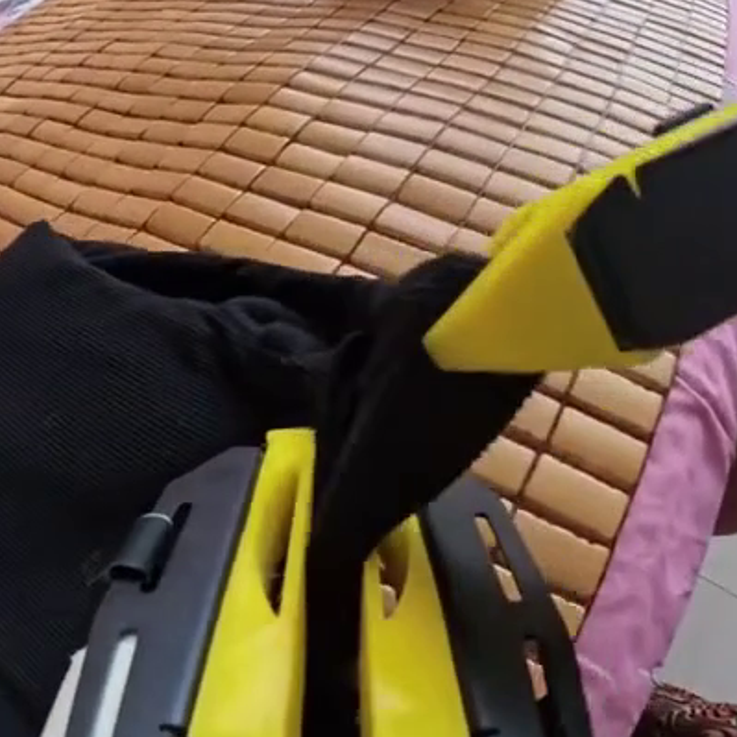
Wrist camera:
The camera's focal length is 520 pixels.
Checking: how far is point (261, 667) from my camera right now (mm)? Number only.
64
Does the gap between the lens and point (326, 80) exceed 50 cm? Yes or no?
no
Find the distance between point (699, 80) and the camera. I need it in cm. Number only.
38.8
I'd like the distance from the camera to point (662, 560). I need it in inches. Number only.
8.3
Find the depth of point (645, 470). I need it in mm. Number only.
218
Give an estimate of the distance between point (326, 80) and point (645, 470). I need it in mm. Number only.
356
